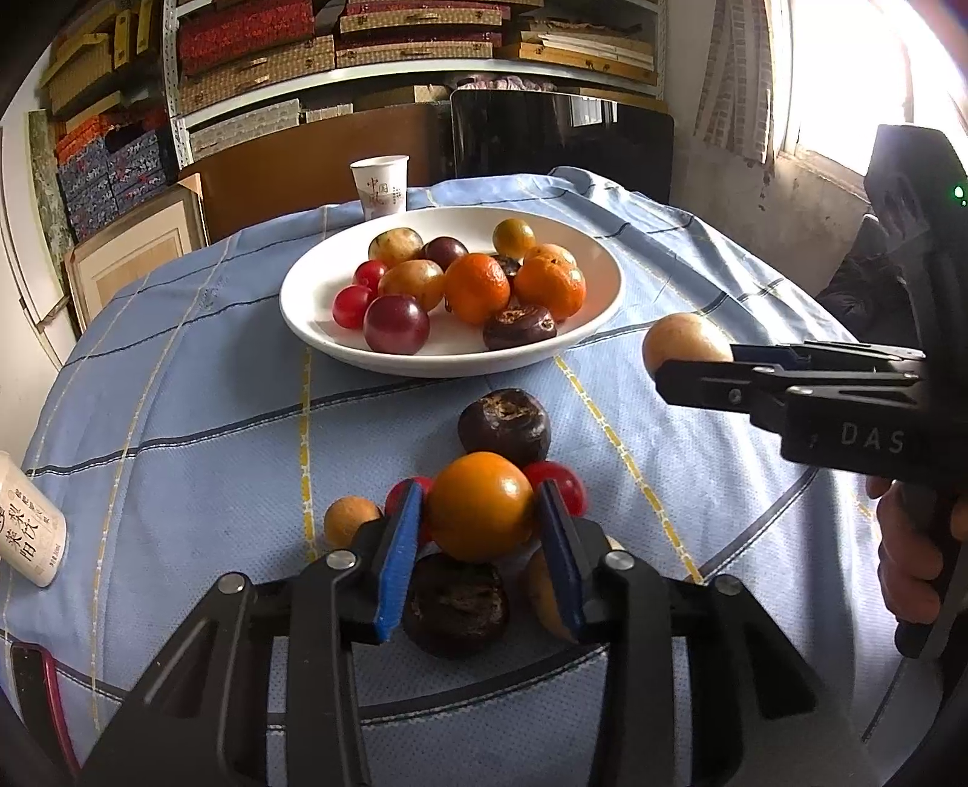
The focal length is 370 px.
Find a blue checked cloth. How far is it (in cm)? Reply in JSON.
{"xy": [182, 376], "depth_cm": 22.7}
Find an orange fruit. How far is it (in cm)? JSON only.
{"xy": [481, 506], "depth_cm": 11.1}
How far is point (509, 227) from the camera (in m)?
0.30
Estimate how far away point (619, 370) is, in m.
0.23
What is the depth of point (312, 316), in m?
0.24
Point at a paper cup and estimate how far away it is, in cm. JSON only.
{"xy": [380, 185], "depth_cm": 38.2}
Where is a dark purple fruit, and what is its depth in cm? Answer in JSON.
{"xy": [506, 424], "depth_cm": 16.8}
